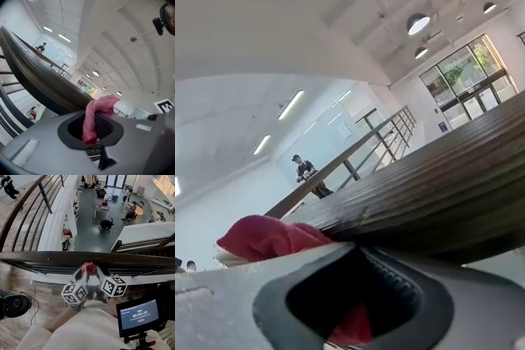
distance from the spot at pixel <444, 110> to the spot at pixel <267, 206> (centimetres) ... 836
the spot at pixel <222, 214> / the spot at pixel <311, 99> distance (centimetres) ... 495
camera-nearest of the spot at pixel <444, 110> and the spot at pixel <405, 33> ... spot at pixel <405, 33>
Distance (the spot at pixel <449, 77>, the spot at pixel <241, 212>) (centimetres) ... 969
depth at the spot at pixel <241, 212> (centimetres) ... 532
